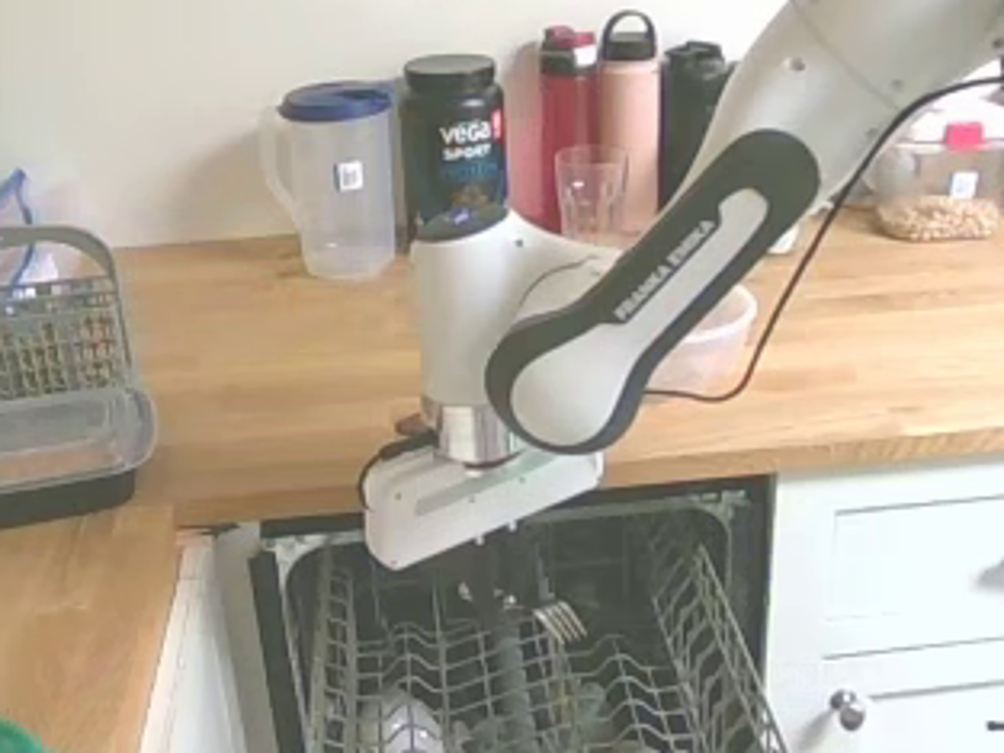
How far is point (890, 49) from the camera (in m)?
0.72
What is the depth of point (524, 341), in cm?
80.6
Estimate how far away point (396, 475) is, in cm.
93.3
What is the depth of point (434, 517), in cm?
95.2
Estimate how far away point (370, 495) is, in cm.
93.3
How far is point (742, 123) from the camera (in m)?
0.76
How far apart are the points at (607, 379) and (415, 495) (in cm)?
21.2
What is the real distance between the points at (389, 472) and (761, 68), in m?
0.39
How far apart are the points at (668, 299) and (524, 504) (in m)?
0.28
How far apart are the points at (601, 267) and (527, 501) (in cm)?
21.8
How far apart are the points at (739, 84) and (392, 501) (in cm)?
38.5
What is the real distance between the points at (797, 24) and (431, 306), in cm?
31.1
